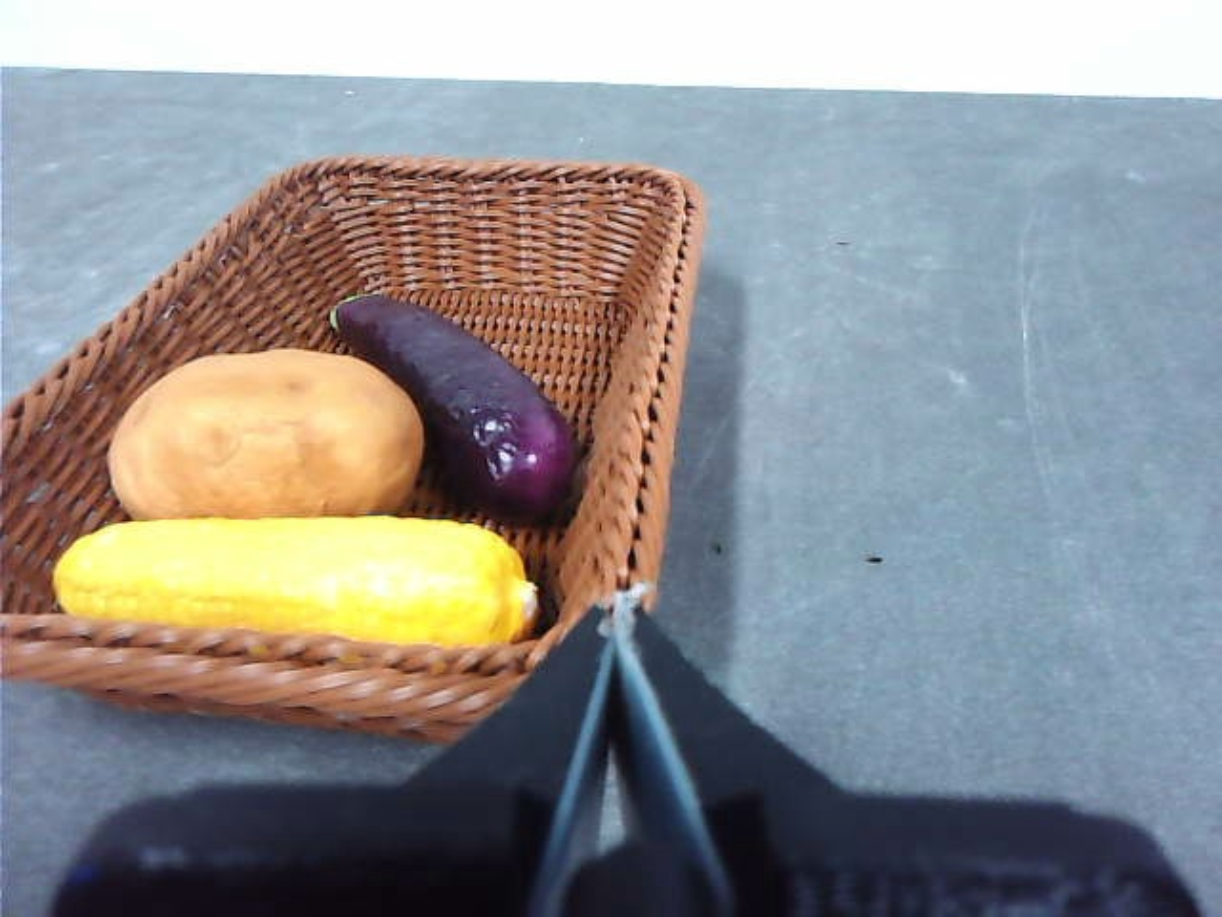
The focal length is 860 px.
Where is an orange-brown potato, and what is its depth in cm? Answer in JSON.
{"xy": [264, 434], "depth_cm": 23.6}
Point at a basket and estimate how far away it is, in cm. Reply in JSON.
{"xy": [640, 346], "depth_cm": 30.0}
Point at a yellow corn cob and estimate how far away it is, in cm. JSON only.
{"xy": [296, 577], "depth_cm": 21.4}
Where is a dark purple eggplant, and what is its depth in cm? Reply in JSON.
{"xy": [461, 402], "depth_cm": 27.4}
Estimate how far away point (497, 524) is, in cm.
28.4
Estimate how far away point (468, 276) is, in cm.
40.5
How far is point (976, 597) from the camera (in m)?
0.274
